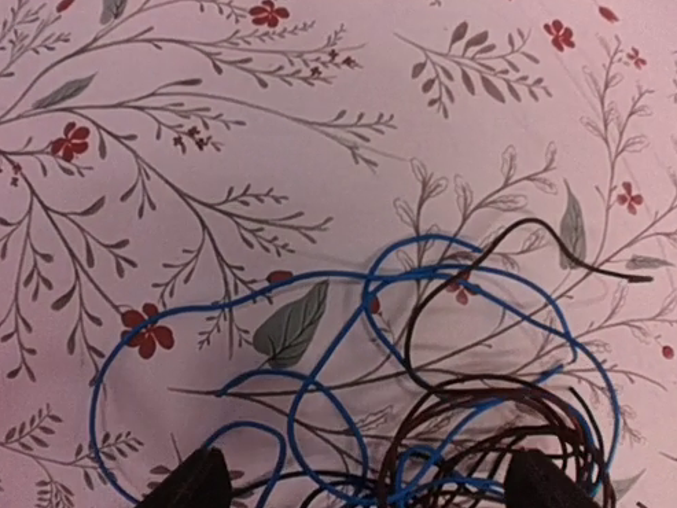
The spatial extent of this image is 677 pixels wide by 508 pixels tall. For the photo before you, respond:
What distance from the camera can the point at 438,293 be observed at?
0.16 meters

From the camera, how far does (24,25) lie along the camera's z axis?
158 millimetres

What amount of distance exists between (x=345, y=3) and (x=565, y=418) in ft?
0.60

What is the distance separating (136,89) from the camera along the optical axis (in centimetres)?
15.8

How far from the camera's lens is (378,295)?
0.512 feet

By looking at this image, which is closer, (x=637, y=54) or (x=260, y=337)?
(x=260, y=337)

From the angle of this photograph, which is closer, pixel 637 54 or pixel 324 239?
pixel 324 239

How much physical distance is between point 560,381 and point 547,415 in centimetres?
1.4

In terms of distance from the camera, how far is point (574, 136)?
0.17 meters

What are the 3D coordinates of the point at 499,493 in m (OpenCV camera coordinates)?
(0.057, 0.088, 0.149)

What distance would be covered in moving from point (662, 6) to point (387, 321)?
0.756ft

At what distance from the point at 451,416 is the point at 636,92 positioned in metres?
0.17

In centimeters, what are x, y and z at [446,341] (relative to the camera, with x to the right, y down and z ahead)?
(3.7, 3.0, 15.6)

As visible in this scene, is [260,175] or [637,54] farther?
[637,54]

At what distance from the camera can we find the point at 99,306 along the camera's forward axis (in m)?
0.15

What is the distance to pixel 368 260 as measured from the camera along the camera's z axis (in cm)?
15.7

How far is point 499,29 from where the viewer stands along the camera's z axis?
6.90 inches

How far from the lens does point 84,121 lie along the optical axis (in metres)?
0.15

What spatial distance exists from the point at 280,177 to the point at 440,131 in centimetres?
6.1

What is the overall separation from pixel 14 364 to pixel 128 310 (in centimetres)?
5.3

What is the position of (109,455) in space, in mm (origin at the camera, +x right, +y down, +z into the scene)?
(-80, 70, 140)
